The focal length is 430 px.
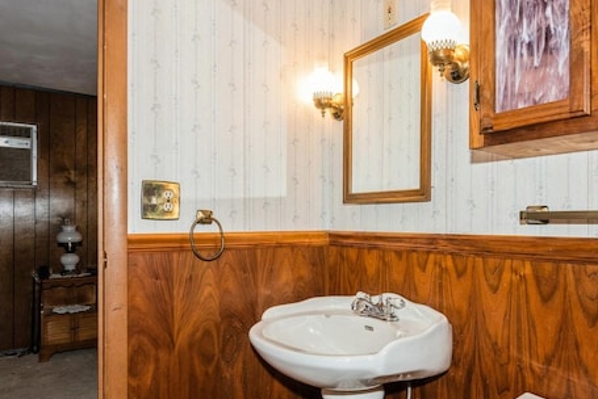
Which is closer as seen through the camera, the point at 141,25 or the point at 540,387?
the point at 540,387

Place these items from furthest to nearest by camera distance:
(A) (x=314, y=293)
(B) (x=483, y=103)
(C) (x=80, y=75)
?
(C) (x=80, y=75) → (A) (x=314, y=293) → (B) (x=483, y=103)

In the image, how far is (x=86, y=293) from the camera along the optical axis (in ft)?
12.1

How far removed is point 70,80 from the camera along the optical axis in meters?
3.79

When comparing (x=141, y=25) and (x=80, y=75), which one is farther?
(x=80, y=75)

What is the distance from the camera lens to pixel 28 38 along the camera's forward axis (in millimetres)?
2993

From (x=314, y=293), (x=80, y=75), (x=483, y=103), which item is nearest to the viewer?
(x=483, y=103)

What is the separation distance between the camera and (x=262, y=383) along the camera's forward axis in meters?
1.62

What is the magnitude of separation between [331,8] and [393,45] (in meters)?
0.45

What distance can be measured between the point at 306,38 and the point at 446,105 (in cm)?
72

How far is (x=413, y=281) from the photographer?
148cm

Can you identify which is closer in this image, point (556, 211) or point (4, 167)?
point (556, 211)

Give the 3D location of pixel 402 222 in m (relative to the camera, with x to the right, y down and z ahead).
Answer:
(0.38, 0.09, 1.56)

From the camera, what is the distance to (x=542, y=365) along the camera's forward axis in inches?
43.6

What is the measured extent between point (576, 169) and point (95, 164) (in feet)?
13.4

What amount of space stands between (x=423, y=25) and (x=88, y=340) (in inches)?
142

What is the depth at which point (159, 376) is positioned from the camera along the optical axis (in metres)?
1.42

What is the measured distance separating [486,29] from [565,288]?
2.23 feet

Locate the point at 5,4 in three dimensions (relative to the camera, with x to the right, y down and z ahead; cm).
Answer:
(-159, -106, 254)

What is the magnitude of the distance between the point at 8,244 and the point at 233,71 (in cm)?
326

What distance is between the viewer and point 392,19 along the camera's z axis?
1.64 metres

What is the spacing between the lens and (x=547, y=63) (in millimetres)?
921

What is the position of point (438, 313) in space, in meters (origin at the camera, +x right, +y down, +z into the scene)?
(0.44, 0.36, 1.33)
